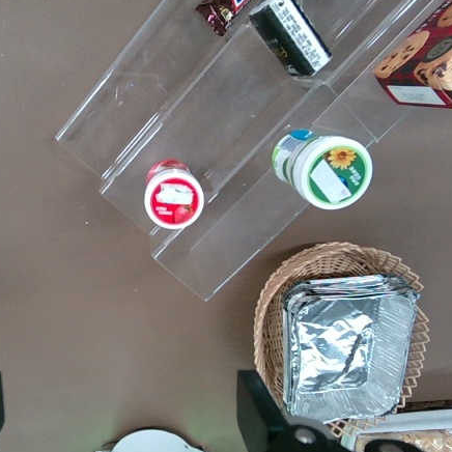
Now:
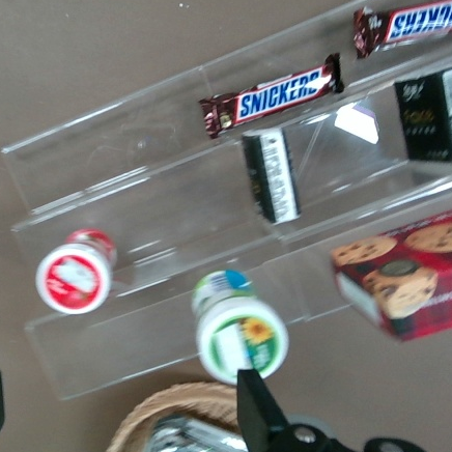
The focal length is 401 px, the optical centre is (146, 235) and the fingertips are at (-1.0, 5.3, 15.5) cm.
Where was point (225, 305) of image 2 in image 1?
[306, 152]
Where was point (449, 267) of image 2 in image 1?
out of view
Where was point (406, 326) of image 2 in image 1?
out of view
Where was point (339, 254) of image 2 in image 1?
[382, 69]
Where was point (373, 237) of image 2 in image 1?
[406, 40]
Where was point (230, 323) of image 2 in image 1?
[318, 161]
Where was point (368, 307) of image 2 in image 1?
[427, 95]
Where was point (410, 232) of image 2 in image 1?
[438, 17]
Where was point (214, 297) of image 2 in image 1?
[292, 154]
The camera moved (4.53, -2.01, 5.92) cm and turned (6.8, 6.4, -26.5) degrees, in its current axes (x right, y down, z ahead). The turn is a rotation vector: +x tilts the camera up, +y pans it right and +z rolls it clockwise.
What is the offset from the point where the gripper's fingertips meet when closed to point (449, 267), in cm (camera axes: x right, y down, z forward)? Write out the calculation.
In image 1: out of view, so can't triangulate
Depth by eye ~ 24.1 cm
Right of the camera ~ 18.4 cm
Down from the camera ~ 2.0 cm
From the fingertips = (right, down, depth) - fingertips = (18.4, 2.0, 24.1) - (-1.0, 5.3, 15.5) = (19.4, -3.3, 8.6) cm
If I closed now, would that point be between the fingertips? no
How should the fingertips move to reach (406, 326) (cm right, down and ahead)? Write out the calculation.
In image 1: out of view, so can't triangulate
Depth by eye ~ 24.7 cm
Right of the camera ~ 16.2 cm
Down from the camera ~ 5.6 cm
From the fingertips = (right, down, depth) - fingertips = (16.2, 5.6, 24.7) - (-1.0, 5.3, 15.5) = (17.2, 0.3, 9.2) cm
If I closed now, would that point be between the fingertips? no
